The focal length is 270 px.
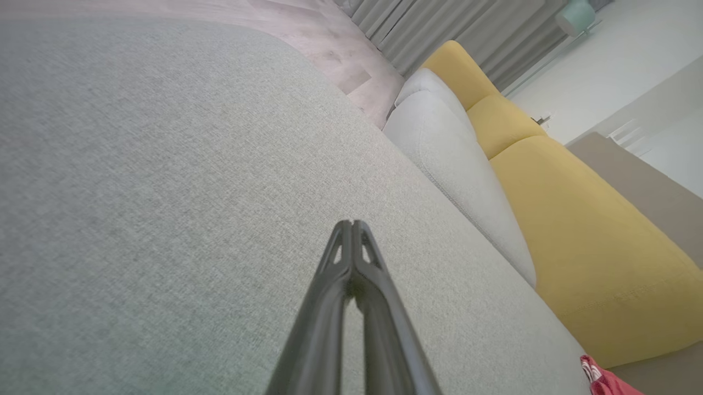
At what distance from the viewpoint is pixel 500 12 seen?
2.861m

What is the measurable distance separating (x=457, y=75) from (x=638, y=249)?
2289 millimetres

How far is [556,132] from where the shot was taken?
183.8cm

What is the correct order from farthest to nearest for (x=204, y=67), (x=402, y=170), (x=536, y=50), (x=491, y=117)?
(x=536, y=50)
(x=491, y=117)
(x=402, y=170)
(x=204, y=67)

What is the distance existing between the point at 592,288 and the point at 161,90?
3.206 feet

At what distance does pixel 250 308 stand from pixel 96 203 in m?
0.091

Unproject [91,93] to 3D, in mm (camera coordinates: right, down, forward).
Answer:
(-155, -69, 151)

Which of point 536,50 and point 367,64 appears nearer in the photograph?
point 367,64

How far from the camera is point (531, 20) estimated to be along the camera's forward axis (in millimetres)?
2825

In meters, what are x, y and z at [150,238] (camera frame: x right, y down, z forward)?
(-0.101, 0.015, 0.132)

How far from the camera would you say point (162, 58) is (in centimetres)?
20.6

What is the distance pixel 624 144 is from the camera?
148.8cm

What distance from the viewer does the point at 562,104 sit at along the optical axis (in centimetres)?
201.4

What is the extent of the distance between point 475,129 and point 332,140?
2086 mm

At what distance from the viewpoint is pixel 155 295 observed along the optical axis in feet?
0.401

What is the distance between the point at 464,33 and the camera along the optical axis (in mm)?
3038

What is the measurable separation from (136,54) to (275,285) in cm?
20.1

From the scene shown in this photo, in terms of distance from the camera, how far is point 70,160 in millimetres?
126

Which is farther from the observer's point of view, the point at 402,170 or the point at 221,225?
the point at 402,170

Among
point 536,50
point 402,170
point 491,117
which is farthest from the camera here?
point 536,50

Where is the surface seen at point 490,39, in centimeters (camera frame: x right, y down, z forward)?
(160.3, -196.4, 301.8)

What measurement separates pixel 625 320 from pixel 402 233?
31.24 inches
